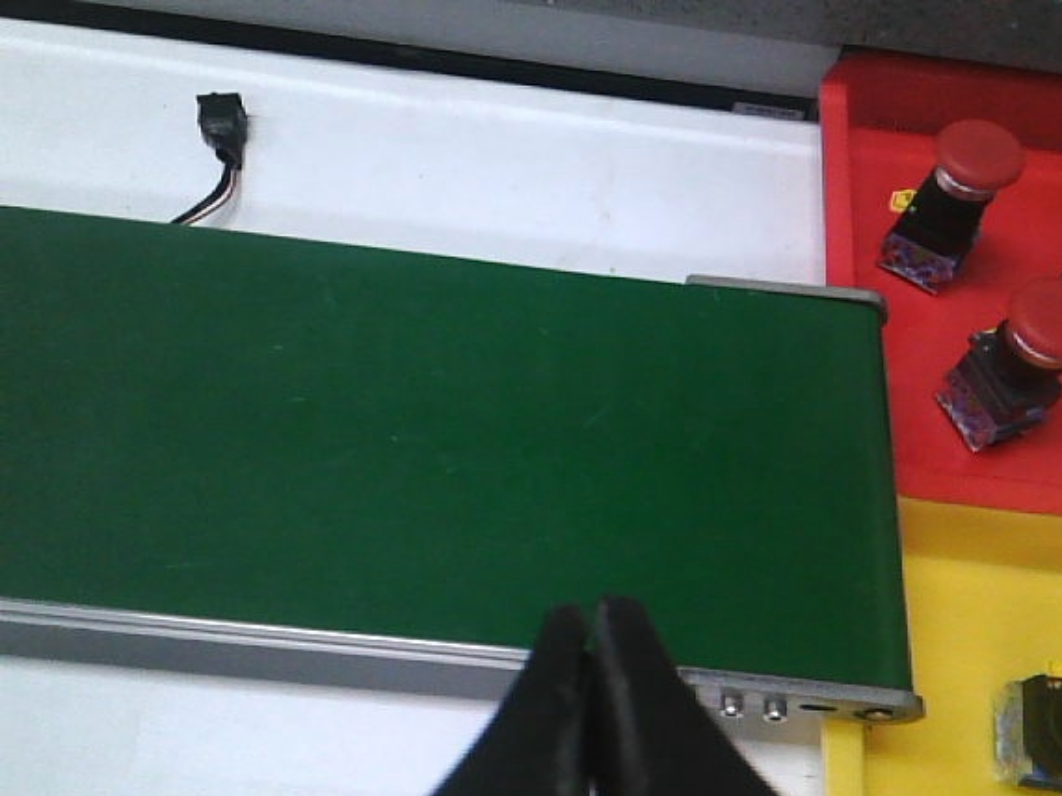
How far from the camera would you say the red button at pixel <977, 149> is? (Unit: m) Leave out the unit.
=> 0.386
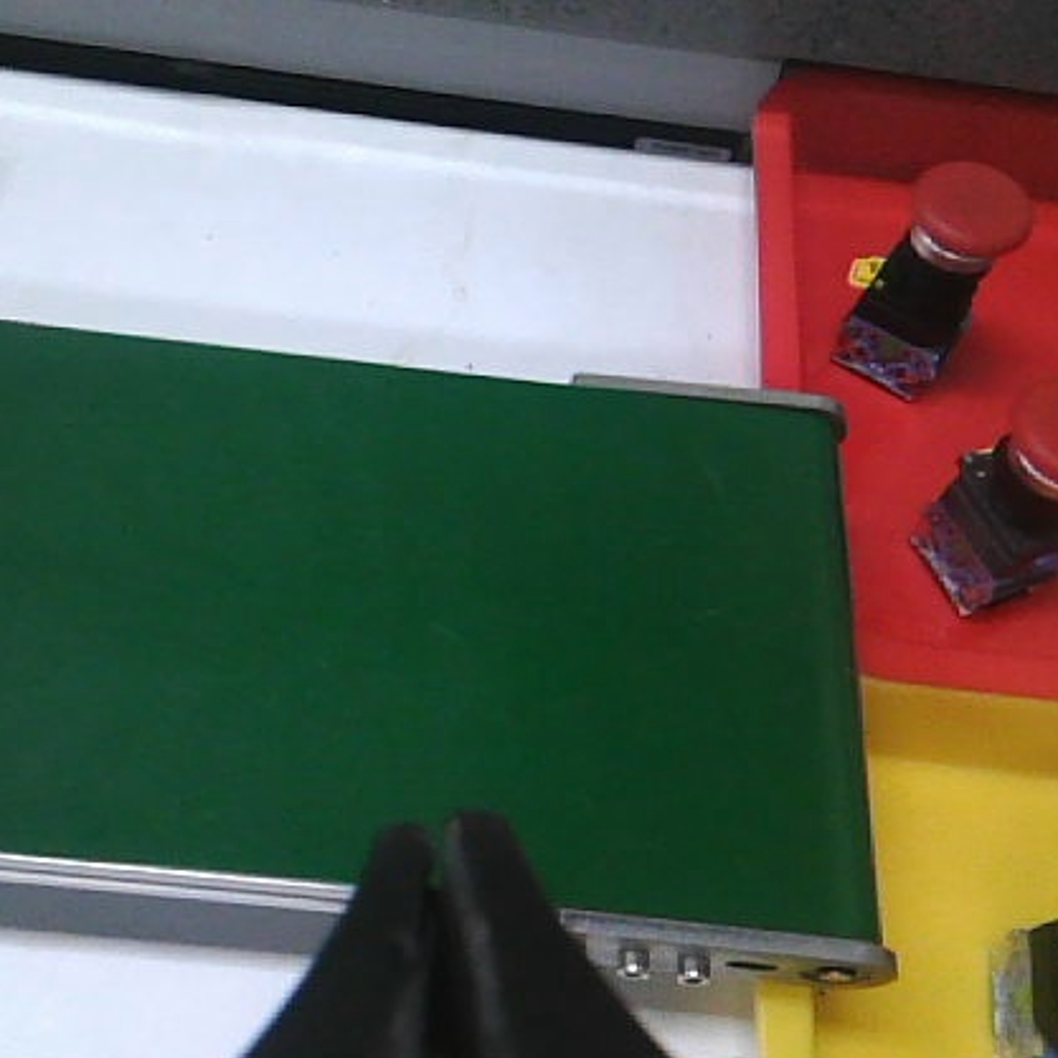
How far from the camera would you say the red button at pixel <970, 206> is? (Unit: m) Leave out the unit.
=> 0.384
